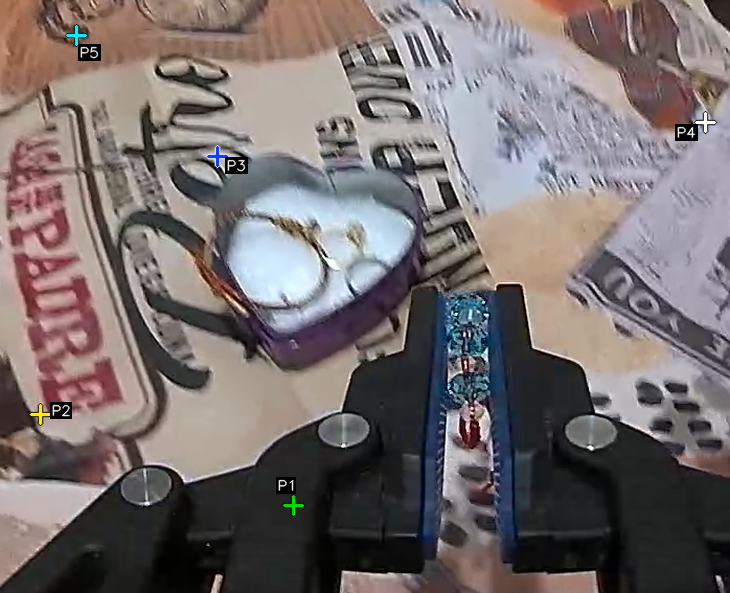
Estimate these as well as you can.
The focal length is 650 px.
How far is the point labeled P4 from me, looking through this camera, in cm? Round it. The depth is 39 centimeters.
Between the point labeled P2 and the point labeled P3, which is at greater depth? Farther: the point labeled P3
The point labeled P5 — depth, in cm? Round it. That's 48 centimeters.
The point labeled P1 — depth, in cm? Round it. Maybe 8 centimeters.
